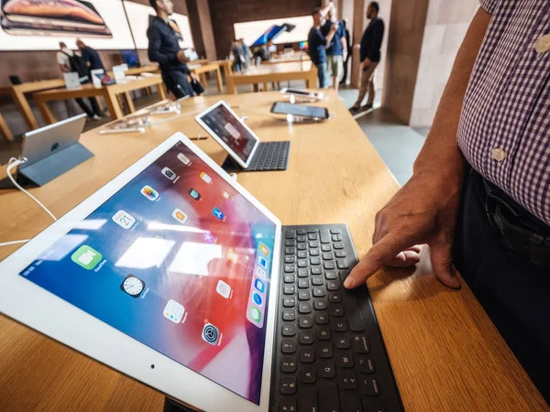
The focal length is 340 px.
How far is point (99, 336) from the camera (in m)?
0.284
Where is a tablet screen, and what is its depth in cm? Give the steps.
Pixel: (173, 268)
Endpoints: (93, 211), (265, 336)
Size in pixels = √((265 − 93)² + (336 − 211)²) = 213 px
Physical size ≈ 22.5 cm
Depth = focal length × physical size ÷ size in pixels = 340 × 22.5 ÷ 213 = 35.9 cm
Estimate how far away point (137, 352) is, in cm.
29.3
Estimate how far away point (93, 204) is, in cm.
33.1
